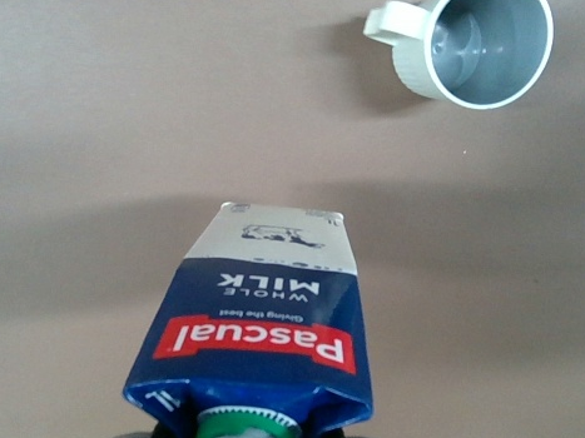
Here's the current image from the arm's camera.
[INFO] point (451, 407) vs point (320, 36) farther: point (451, 407)
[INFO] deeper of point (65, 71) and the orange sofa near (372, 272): orange sofa not visible
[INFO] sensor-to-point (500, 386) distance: 51.2 cm
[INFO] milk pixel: (262, 331)
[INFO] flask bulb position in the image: can't see any flask bulb
